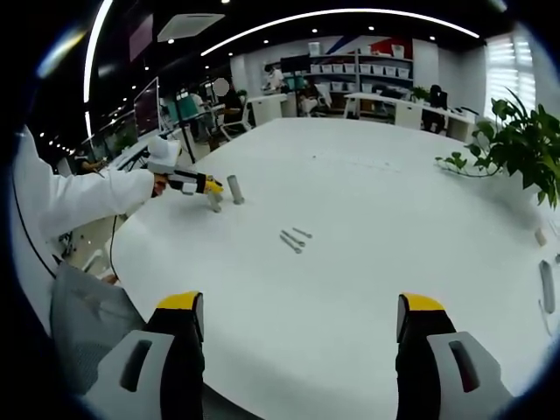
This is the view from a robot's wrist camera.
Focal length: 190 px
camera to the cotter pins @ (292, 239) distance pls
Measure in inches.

12.1 in, roughly.

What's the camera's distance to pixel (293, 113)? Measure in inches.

Depth: 141.2 in.

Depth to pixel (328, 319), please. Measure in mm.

Depth: 198 mm.

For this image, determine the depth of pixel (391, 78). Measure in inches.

The camera is 126.8 in from pixel (391, 78).

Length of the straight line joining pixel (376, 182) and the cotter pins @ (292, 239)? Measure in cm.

Approximately 25.6 cm.

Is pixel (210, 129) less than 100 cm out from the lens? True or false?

false

